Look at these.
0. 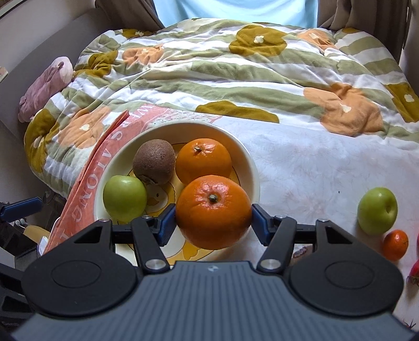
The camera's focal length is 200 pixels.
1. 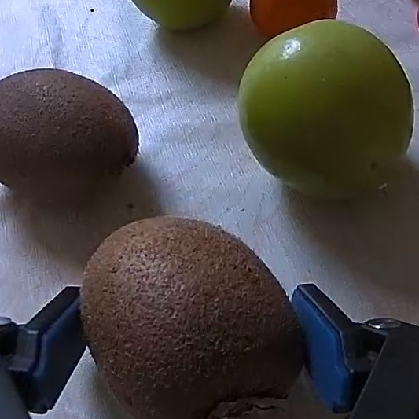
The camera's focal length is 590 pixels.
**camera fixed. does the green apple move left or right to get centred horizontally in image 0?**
Right

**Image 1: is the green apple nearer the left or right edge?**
Right

